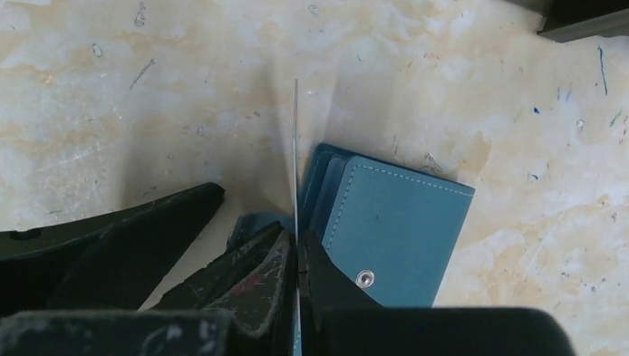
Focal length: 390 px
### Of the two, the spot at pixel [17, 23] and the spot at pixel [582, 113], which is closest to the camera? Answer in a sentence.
It looks like the spot at pixel [17, 23] is nearer.

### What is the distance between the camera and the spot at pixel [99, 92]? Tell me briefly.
18 centimeters or so.

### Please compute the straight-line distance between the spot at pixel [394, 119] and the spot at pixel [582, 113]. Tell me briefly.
roughly 10 centimeters

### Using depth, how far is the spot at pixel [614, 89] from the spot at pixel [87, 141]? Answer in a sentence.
It comes to 26 centimeters.

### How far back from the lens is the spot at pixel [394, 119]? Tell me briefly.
Approximately 19 centimeters.

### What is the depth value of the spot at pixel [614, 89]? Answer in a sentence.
I'd say 20 centimeters.

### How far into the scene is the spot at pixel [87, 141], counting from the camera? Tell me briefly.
Depth: 18 centimeters.

